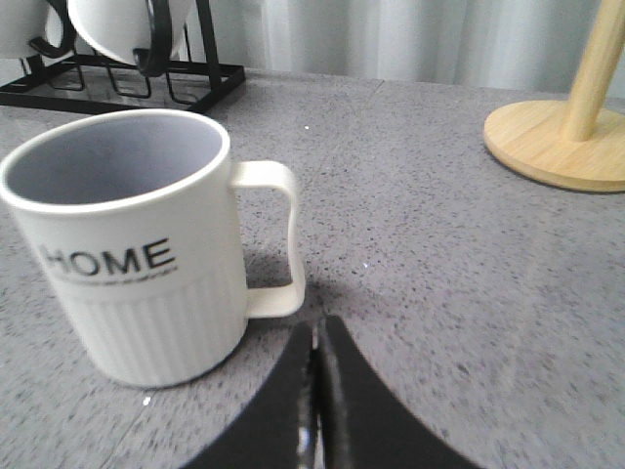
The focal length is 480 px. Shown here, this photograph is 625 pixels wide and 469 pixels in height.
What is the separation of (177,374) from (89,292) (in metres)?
0.056

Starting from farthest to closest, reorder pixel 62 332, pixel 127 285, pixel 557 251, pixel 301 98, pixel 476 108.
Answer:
pixel 301 98
pixel 476 108
pixel 557 251
pixel 62 332
pixel 127 285

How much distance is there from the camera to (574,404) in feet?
0.620

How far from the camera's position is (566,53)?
1.514ft

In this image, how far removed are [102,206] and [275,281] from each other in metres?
0.127

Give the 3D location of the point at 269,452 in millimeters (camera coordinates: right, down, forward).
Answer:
(-7, 32, 68)

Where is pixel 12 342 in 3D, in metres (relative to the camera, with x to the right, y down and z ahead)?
(-0.146, 0.057, 0.231)

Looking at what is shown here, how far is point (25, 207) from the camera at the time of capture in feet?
0.462

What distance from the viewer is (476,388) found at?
0.199 meters

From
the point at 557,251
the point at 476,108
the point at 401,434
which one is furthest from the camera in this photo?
the point at 476,108

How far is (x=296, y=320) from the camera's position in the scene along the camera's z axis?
0.764 feet

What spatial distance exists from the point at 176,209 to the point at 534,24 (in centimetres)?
43.0

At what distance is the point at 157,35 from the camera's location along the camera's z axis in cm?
36.7

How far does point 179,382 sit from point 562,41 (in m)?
0.455

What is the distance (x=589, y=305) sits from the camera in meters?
0.235

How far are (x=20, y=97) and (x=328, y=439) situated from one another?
0.547 metres

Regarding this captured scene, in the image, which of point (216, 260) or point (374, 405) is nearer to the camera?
point (374, 405)

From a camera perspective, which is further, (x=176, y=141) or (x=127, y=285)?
(x=176, y=141)

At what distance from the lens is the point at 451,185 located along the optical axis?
33.1 centimetres

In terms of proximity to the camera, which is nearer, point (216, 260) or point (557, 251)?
point (216, 260)

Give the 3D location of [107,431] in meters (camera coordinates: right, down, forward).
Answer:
(-0.081, 0.081, 0.188)

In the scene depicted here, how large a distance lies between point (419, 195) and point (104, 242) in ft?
0.724

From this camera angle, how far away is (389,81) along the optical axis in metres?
0.524
